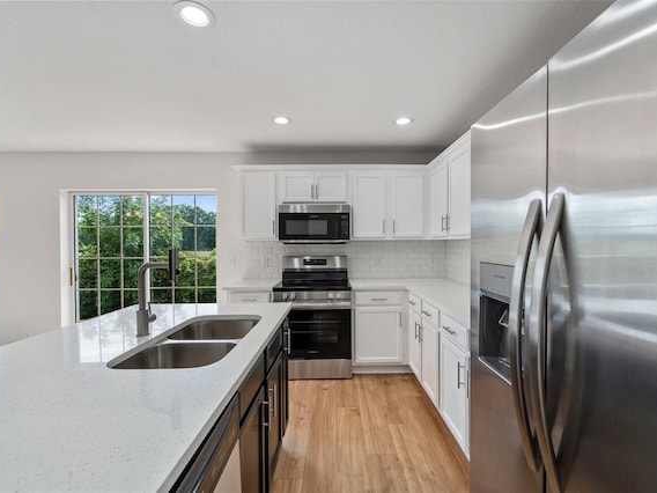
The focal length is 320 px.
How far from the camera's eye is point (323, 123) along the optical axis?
9.43 feet

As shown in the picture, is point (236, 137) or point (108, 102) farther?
point (236, 137)

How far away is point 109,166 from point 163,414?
13.3 feet

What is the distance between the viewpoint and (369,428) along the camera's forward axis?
230 centimetres

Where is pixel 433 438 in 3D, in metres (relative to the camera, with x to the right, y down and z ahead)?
(0.73, 1.33, 2.18)

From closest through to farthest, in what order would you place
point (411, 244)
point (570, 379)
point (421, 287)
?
point (570, 379) < point (421, 287) < point (411, 244)

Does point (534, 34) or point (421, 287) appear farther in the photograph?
point (421, 287)

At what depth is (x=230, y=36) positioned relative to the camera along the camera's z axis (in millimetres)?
1659

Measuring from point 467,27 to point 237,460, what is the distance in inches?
83.4

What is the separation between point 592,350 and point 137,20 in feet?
7.22

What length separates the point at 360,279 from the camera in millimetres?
3735

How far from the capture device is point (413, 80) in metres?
2.08

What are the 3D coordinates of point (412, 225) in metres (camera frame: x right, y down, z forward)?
(0.93, -0.24, 3.47)

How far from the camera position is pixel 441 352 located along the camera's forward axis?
2.20 metres

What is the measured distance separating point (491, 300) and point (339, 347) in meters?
2.11

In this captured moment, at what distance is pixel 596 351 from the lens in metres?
0.71

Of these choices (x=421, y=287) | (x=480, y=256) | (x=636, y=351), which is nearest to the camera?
(x=636, y=351)

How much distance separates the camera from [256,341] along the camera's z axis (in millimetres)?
1370

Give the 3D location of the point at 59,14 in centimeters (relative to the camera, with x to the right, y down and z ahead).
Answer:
(-126, -109, 155)

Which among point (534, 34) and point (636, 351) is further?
point (534, 34)

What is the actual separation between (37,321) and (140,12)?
4124 millimetres

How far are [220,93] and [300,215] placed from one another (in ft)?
4.57

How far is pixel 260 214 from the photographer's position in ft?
11.5
